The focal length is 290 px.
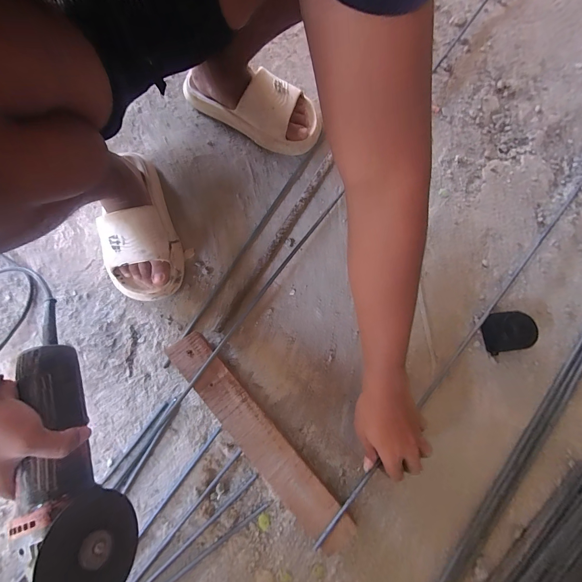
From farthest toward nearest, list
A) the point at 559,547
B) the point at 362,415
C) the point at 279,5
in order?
the point at 559,547 → the point at 362,415 → the point at 279,5

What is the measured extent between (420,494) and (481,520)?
95 millimetres

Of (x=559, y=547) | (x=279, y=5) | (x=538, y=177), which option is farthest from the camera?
(x=538, y=177)

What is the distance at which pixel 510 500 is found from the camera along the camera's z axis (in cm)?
43.7

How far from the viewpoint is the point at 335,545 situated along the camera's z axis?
387 millimetres

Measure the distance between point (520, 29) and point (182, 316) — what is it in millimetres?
894

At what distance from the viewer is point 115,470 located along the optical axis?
43.4 centimetres

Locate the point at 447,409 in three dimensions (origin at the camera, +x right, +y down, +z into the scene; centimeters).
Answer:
(25.0, 19.0, 45.8)

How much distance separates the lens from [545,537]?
424mm

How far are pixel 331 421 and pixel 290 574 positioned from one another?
22.0 centimetres

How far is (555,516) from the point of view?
0.428 metres

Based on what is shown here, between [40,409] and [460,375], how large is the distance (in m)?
0.567

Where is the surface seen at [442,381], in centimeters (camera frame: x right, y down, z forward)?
(24.8, 14.7, 46.7)

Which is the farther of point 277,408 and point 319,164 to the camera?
point 319,164

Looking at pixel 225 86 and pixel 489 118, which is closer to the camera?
pixel 225 86

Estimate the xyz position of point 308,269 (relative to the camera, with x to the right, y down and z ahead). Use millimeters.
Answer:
(32, -39, 503)

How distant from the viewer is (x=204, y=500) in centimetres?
43.3

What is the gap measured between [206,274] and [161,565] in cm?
43.3

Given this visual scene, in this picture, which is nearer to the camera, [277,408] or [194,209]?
[277,408]

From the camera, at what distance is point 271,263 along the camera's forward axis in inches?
19.71

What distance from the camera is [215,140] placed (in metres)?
0.543

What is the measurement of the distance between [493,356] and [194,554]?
54.6 cm

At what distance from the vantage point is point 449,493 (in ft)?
1.438
